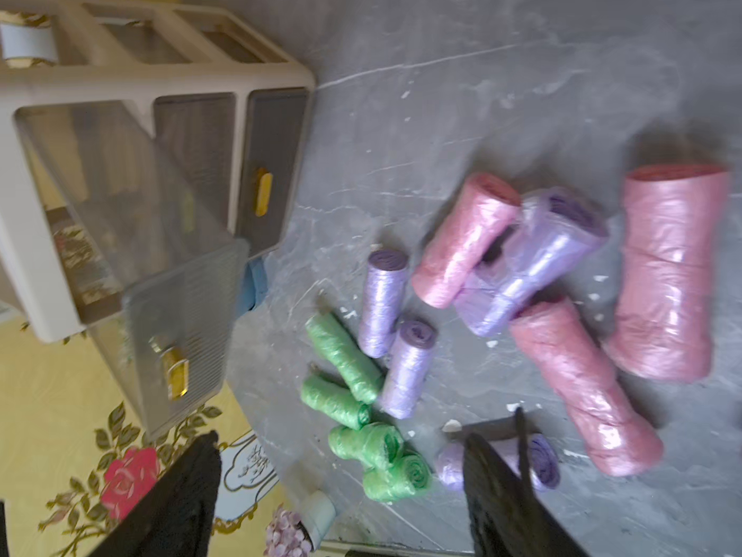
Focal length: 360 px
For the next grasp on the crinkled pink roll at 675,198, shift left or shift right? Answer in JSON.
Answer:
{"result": "right"}
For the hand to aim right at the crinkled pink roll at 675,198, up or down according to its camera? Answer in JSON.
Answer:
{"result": "up"}
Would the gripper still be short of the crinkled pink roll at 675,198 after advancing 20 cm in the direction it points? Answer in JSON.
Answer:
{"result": false}
